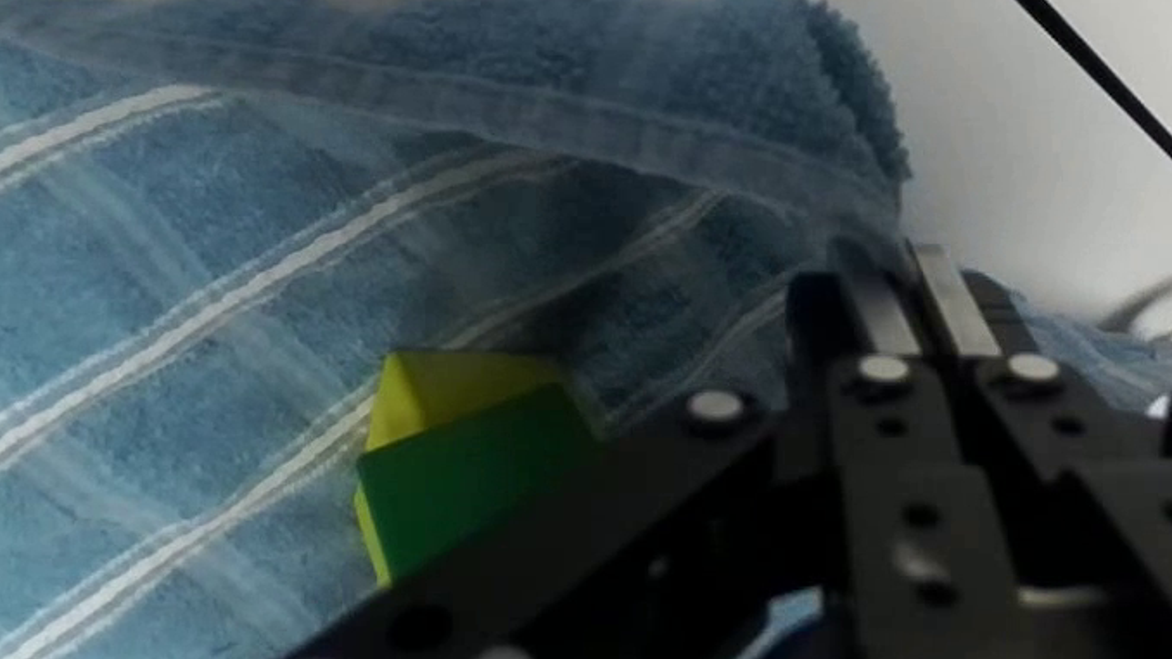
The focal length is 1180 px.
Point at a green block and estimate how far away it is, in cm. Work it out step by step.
Pixel: (446, 479)
Opposite edges: (372, 521), (572, 401)
Apparent span = √((572 - 372)² + (521 - 401)²) = 233 px
True span ≈ 5.8 cm
Distance = focal length × true span / apparent span = 1180 × 5.8 / 233 = 29.4 cm
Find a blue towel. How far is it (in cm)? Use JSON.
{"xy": [18, 246], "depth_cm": 25.7}
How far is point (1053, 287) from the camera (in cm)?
42.2
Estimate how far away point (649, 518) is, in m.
0.103
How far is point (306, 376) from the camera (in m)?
0.297
